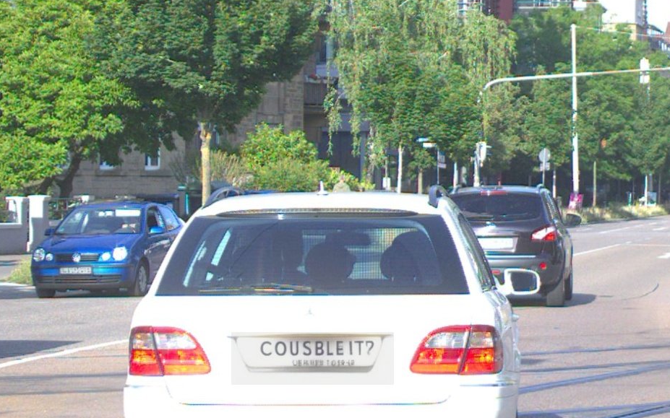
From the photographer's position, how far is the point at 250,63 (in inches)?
1965

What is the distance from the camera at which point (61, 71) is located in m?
56.3

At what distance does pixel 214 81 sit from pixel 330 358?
4036cm

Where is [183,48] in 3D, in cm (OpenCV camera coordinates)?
(-307, -324, 5040)

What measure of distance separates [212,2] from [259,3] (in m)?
1.46

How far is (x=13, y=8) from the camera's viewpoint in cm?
6171

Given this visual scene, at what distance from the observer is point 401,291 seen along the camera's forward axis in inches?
405

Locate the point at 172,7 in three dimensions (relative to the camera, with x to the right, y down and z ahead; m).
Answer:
(-3.28, -4.04, 50.09)

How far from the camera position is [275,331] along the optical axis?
33.5ft

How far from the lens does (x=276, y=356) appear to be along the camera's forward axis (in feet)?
35.7

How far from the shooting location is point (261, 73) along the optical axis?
5126cm

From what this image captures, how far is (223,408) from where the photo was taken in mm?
10220

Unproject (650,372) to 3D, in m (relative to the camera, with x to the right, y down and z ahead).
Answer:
(2.71, 1.40, 21.15)

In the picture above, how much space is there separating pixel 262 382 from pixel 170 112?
4694 centimetres

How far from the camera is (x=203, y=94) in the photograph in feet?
177
